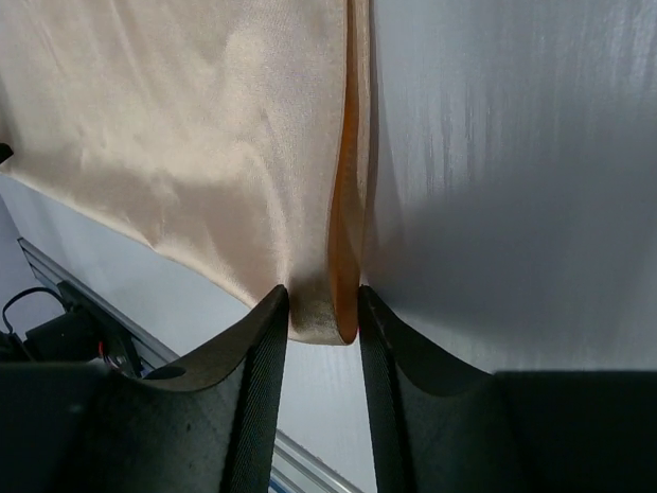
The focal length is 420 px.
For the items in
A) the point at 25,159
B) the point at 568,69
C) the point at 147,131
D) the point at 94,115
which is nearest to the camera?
the point at 568,69

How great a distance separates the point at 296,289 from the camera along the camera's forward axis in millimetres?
153

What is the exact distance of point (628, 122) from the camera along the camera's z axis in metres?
0.077

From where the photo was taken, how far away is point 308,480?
25.5 cm

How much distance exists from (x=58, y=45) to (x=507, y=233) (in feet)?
0.882

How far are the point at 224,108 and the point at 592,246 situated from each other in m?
0.126

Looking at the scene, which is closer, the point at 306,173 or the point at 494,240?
the point at 494,240

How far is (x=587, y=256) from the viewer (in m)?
0.091

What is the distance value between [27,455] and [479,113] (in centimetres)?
9.8

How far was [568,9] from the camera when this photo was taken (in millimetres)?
76

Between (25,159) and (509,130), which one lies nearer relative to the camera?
(509,130)

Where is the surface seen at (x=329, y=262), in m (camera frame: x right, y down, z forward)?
(0.000, 0.005, 0.136)

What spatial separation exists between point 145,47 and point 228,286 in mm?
109

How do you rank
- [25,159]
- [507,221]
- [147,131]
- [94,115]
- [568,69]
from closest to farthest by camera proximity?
[568,69], [507,221], [147,131], [94,115], [25,159]

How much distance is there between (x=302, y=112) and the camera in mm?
125

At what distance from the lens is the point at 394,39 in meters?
0.101

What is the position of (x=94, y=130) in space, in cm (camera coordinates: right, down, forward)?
(-14.3, -7.1, 25.2)

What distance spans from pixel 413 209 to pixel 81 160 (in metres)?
0.266

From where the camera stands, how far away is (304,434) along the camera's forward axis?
23.2 centimetres

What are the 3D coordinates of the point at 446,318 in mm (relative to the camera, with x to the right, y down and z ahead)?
(36, 22, 127)

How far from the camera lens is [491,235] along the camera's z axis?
0.105 metres

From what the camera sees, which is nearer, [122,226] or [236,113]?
[236,113]
